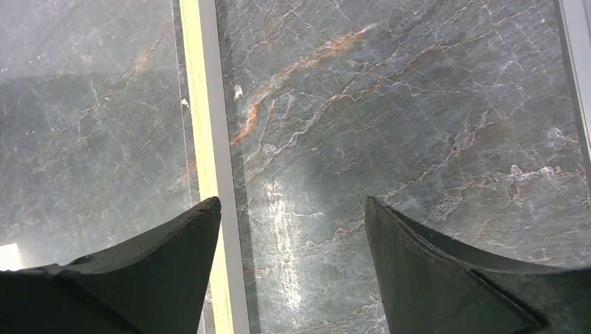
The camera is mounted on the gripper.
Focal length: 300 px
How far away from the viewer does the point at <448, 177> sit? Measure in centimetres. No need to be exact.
17 cm
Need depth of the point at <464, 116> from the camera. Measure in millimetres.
165 mm
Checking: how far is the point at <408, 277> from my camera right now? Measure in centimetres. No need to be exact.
9 cm
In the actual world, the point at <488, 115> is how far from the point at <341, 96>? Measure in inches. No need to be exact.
3 in
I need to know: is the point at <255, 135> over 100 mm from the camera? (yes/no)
Yes
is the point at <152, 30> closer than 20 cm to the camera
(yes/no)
No
